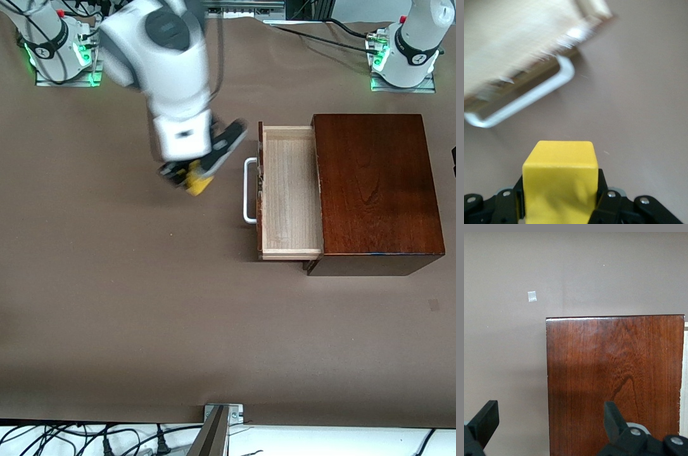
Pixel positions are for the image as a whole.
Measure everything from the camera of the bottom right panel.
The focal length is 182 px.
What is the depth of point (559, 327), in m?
0.342
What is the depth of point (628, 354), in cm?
34.0
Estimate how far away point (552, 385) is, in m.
0.353
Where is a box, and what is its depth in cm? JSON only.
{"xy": [612, 372], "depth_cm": 34.5}
